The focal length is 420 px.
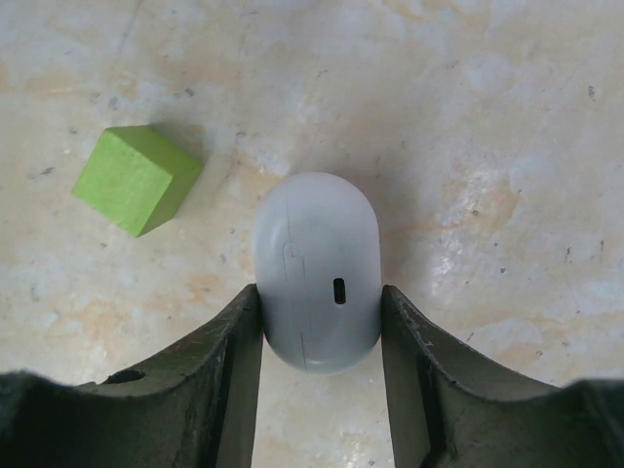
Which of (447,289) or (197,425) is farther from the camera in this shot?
(447,289)

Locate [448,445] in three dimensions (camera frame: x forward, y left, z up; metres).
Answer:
(0.065, -0.022, -0.033)

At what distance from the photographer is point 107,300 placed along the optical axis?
176 millimetres

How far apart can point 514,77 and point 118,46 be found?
0.436ft

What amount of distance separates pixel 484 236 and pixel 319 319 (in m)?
0.067

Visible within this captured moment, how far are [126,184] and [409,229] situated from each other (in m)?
0.095

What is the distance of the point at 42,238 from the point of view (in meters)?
0.172

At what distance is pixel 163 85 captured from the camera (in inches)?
5.85

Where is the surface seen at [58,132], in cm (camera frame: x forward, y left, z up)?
(15.9, 9.2, 3.7)

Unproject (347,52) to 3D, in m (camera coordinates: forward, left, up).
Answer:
(0.137, -0.012, 0.059)

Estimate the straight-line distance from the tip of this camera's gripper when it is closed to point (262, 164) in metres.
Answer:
0.051

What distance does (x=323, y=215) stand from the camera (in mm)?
124

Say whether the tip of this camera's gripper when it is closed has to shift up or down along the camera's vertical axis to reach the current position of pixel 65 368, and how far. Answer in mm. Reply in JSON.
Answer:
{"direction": "down", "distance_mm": 37}

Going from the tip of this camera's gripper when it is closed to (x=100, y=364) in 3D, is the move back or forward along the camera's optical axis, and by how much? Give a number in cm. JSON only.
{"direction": "forward", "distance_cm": 3.6}

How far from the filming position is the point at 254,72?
5.63 inches

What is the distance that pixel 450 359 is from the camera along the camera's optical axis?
83 mm

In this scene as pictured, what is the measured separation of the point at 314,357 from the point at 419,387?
0.051 metres

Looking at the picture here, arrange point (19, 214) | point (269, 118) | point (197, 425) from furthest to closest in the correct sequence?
point (19, 214)
point (269, 118)
point (197, 425)

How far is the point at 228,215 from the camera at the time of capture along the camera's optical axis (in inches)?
6.23

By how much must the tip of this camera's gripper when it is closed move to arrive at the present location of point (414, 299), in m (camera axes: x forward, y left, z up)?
(0.008, -0.034, -0.003)

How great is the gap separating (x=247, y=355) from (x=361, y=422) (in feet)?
0.292

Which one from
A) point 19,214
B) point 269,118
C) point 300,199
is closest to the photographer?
point 300,199

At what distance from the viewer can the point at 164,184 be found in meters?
0.131

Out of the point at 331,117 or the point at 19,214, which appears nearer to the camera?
the point at 331,117

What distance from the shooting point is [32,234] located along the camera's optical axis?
17.2 cm

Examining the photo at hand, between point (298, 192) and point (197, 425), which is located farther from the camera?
point (298, 192)

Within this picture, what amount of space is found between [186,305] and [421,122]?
113 mm
